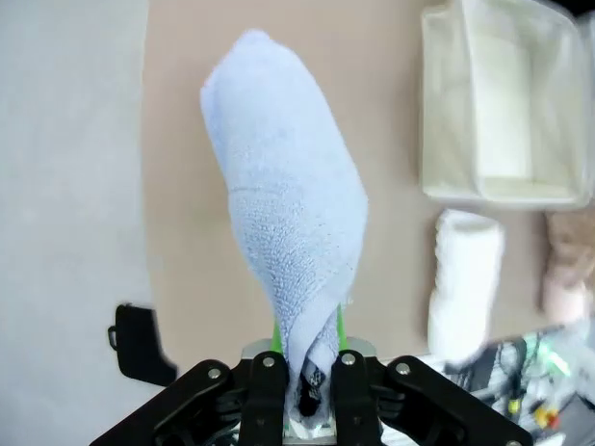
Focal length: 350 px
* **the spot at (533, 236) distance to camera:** 510 mm
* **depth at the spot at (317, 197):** 140 mm
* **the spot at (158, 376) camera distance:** 1374 mm
